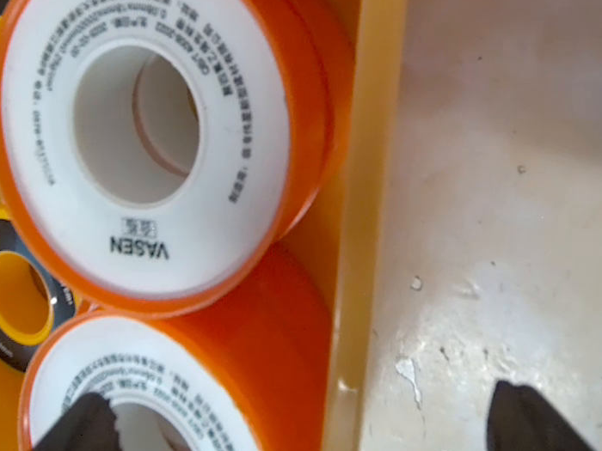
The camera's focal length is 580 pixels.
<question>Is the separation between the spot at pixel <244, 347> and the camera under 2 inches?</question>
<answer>no</answer>
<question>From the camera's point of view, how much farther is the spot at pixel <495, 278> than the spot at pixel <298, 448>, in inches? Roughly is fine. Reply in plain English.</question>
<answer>The spot at pixel <495, 278> is farther by 1 inch.</answer>
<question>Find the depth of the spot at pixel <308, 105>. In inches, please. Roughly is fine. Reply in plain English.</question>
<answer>Maybe 4 inches.</answer>
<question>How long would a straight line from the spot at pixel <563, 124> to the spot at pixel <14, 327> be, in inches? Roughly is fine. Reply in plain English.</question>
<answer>7 inches or so.</answer>
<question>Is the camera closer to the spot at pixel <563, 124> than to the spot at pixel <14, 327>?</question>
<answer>yes</answer>
